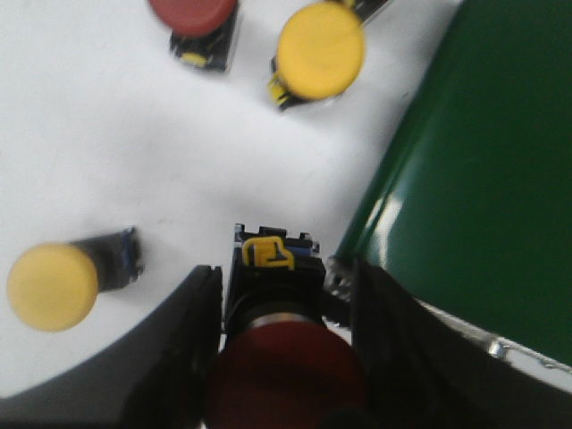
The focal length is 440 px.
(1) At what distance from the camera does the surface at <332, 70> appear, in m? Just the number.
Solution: 0.190
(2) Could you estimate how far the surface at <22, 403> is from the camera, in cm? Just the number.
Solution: 6.2
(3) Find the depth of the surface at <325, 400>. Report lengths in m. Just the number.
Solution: 0.094
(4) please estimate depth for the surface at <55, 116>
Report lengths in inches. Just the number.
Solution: 10.1
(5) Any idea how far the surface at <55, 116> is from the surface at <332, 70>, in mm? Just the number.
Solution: 168
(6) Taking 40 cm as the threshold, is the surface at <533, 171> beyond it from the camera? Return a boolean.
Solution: false
